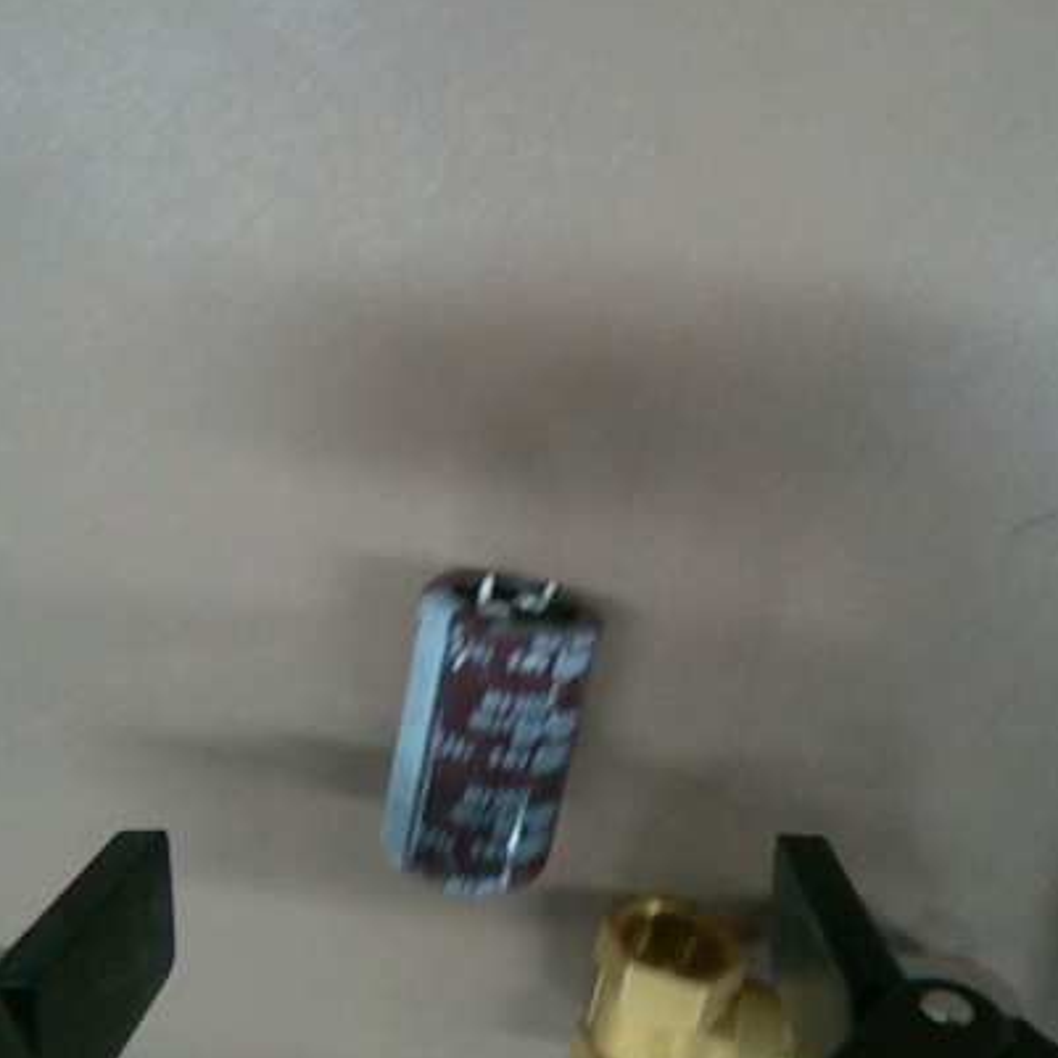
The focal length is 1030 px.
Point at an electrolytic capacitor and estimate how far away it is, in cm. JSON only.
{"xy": [494, 729], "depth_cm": 16.0}
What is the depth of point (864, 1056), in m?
0.095
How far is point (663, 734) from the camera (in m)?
0.191
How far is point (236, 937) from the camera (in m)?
0.199
